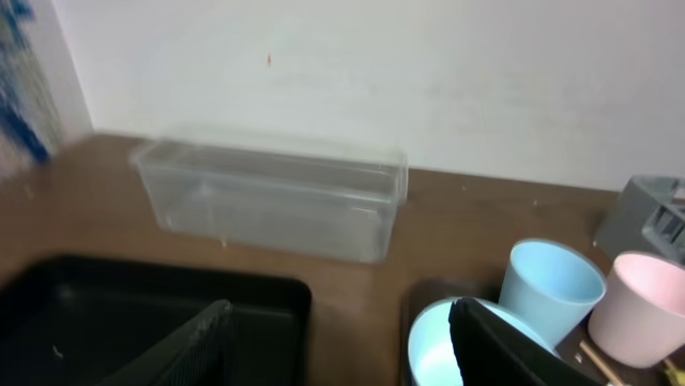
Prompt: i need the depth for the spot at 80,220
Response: roughly 453 millimetres

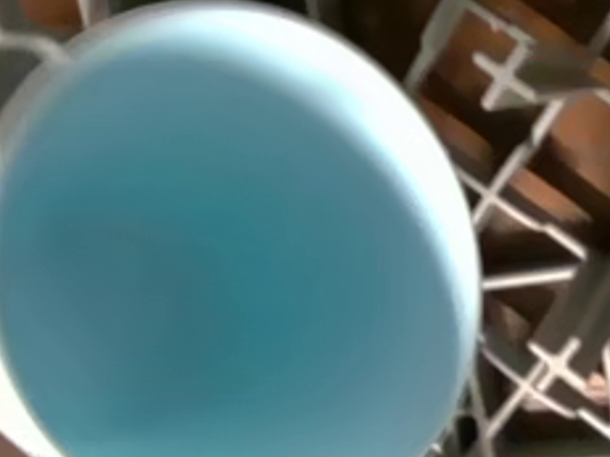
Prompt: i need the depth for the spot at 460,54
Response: roughly 241 millimetres

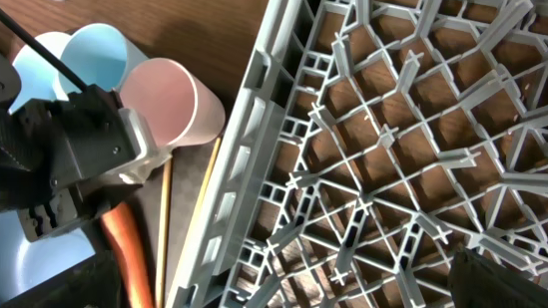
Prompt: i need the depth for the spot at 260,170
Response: roughly 304 millimetres

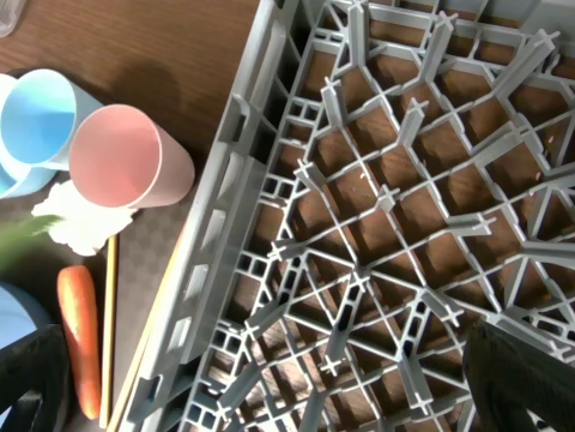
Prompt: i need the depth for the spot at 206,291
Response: roughly 285 millimetres

